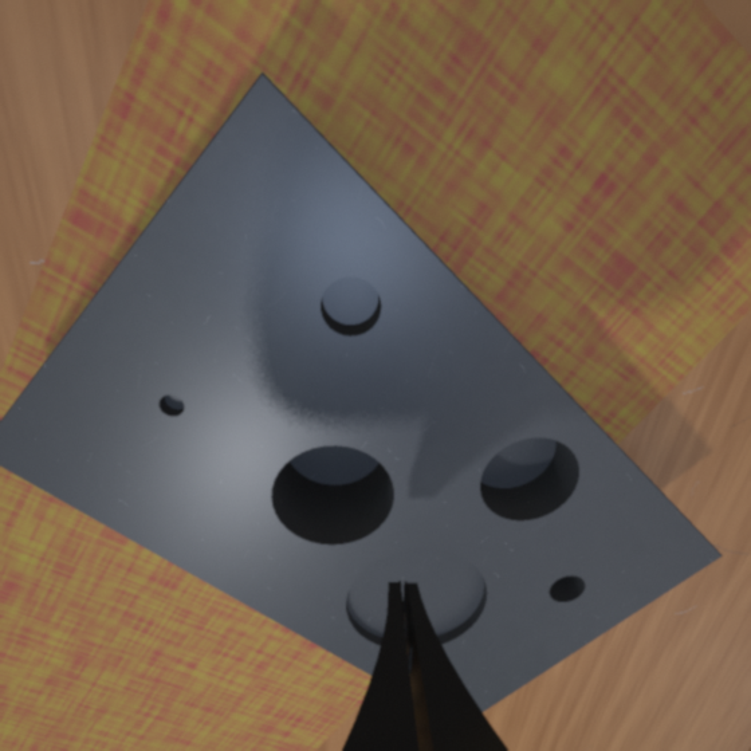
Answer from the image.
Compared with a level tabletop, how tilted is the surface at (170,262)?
0°.
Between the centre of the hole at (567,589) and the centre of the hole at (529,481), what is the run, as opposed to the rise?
5 cm.
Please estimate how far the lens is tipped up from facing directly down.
24°.
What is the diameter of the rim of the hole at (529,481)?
3 cm.
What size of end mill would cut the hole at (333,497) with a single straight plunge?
4 cm.
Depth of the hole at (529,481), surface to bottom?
2 cm.
